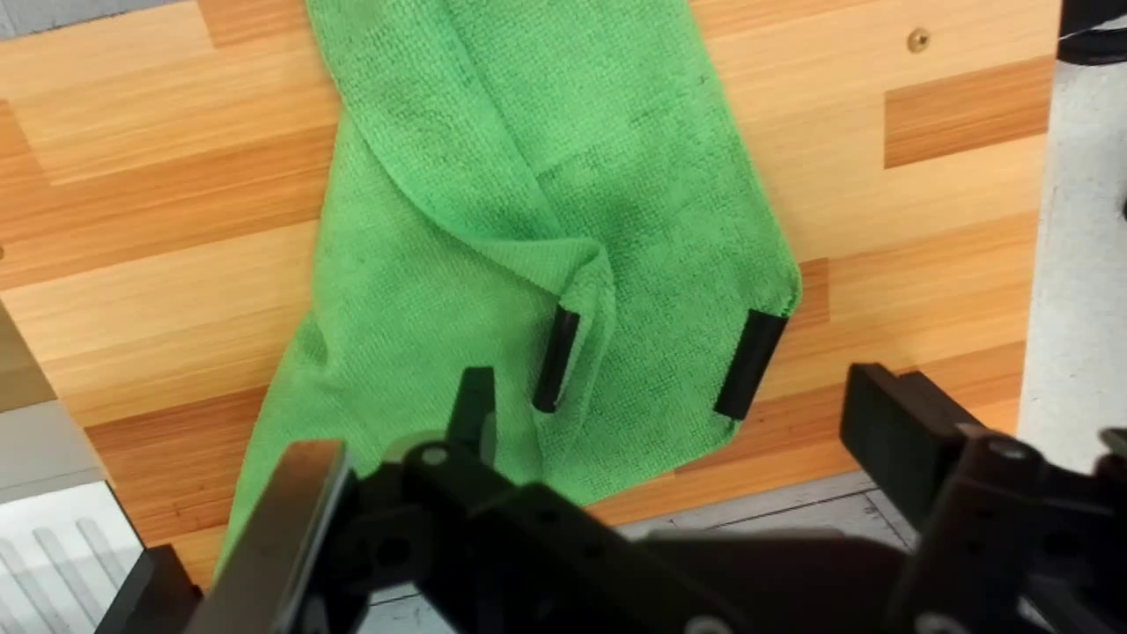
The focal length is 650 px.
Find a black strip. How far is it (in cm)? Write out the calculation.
Location: (764, 327)
Opposite edges: (730, 418), (769, 314)
Size in pixels = √((769 - 730)² + (418 - 314)²) = 111 px
Physical size ≈ 4.5 cm
Distance from the camera = focal length × physical size / size in pixels = 650 × 4.5 / 111 = 26.4 cm
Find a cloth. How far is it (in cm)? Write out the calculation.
Location: (541, 179)
Opposite edges: (313, 272), (798, 272)
Size in pixels = 798 - 313 = 485 px
Physical size ≈ 17.9 cm
Distance from the camera = focal length × physical size / size in pixels = 650 × 17.9 / 485 = 24.0 cm
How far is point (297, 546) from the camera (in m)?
0.090
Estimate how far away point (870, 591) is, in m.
0.085
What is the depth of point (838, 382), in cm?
27.5
